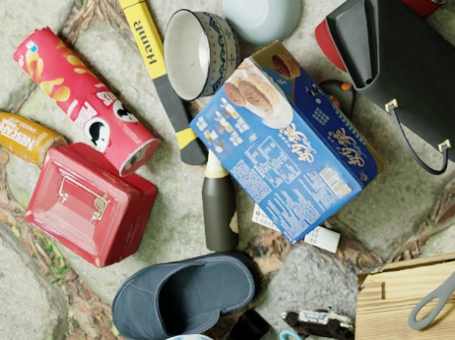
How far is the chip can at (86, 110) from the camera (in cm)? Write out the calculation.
Edges: (25, 38), (145, 164)
Physical span across the view ≈ 24.2 cm
Span in the image = √((145 − 25)² + (164 − 38)²) = 174 px
Focal length ≈ 900 px
Depth = focal length × physical span ÷ span in the image = 900 × 24.2 ÷ 174 = 125.2 cm
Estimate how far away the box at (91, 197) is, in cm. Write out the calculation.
Edges: (39, 175), (143, 235)
Physical span across the view ≈ 17.2 cm
Span in the image = √((143 − 39)² + (235 − 175)²) = 120 px
Depth = focal length × physical span ÷ span in the image = 900 × 17.2 ÷ 120 = 129.0 cm
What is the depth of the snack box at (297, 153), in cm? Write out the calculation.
Edges: (230, 76), (341, 208)
Physical span across the view ≈ 21.1 cm
Span in the image = √((341 − 230)² + (208 − 76)²) = 172 px
Depth = focal length × physical span ÷ span in the image = 900 × 21.1 ÷ 172 = 110.4 cm
